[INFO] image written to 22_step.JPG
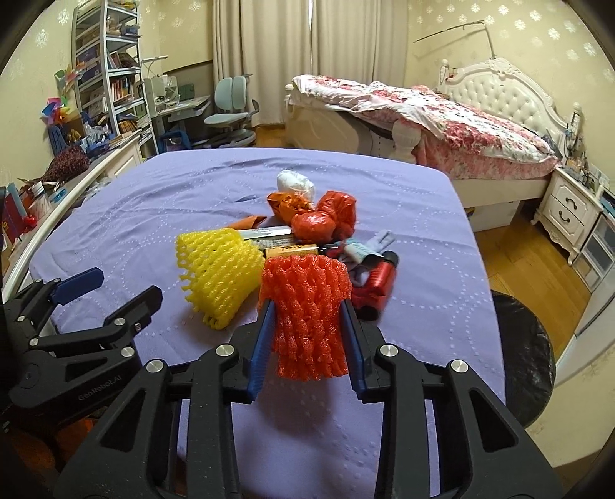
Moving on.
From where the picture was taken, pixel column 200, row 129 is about 234 cm away.
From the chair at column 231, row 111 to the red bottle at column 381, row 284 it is 264 cm.
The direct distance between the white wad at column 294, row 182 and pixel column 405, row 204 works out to 16 cm.
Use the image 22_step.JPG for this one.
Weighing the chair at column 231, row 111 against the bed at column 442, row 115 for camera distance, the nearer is the bed.
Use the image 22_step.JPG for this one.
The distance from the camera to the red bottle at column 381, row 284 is 19 cm.
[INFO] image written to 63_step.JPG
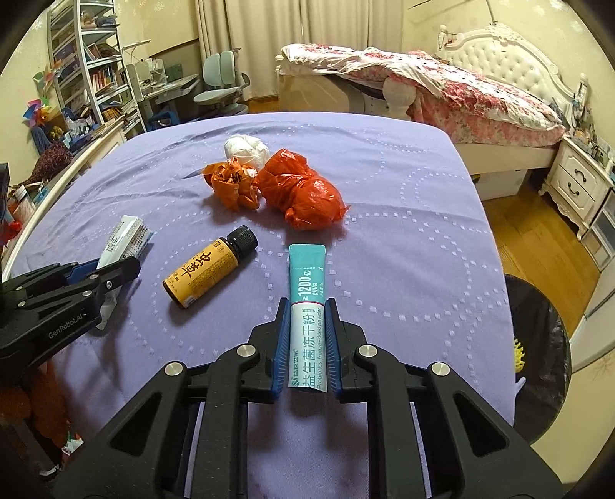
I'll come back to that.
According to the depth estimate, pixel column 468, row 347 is 11 cm from the camera.
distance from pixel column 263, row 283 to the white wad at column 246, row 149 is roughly 14 cm
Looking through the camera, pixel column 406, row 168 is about 23 cm away.
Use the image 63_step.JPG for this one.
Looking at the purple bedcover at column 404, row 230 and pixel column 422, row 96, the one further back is pixel column 422, row 96.
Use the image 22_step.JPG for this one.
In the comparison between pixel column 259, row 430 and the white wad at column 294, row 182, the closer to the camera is pixel column 259, row 430.
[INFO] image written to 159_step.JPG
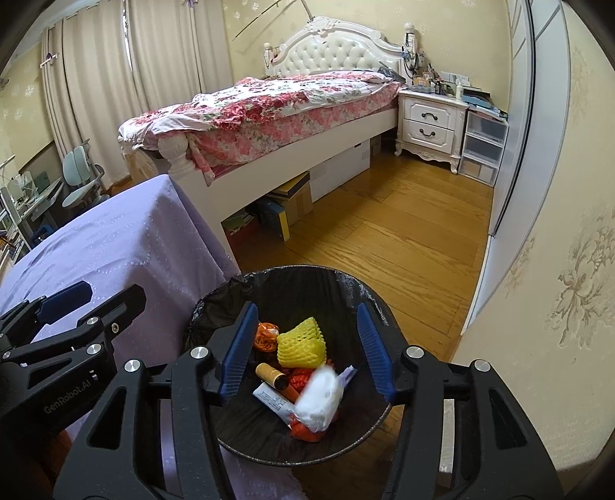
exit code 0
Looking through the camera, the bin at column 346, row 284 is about 32 cm away.
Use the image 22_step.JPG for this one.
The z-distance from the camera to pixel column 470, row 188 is 88 cm.
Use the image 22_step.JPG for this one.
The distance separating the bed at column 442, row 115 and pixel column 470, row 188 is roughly 36 cm.
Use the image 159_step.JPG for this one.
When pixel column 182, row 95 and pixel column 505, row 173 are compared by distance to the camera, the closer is pixel column 505, row 173.
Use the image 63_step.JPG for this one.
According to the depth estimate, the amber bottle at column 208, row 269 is 14 cm from the camera.
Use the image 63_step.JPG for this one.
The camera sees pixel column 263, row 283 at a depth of 15 cm.
